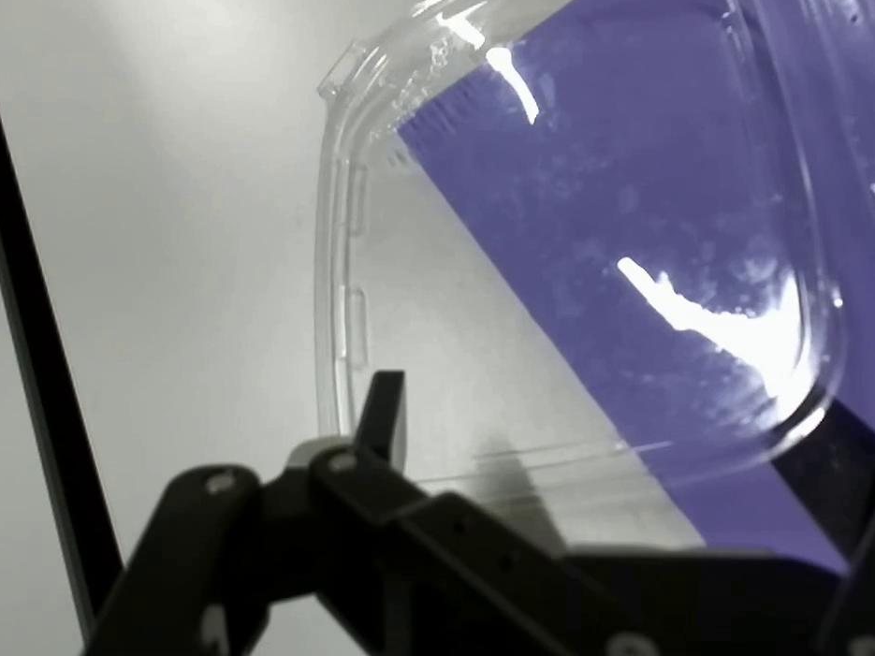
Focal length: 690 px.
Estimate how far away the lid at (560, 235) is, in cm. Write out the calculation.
Actual size ≈ 15.6 cm
Edge pixels: (318, 235), (818, 235)
Apparent size = 818 - 318 = 500 px
Distance from the camera = focal length · actual size / apparent size = 690 · 15.6 / 500 = 21.5 cm
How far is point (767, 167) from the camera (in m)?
0.20
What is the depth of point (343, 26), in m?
0.27
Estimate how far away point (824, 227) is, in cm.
19.0
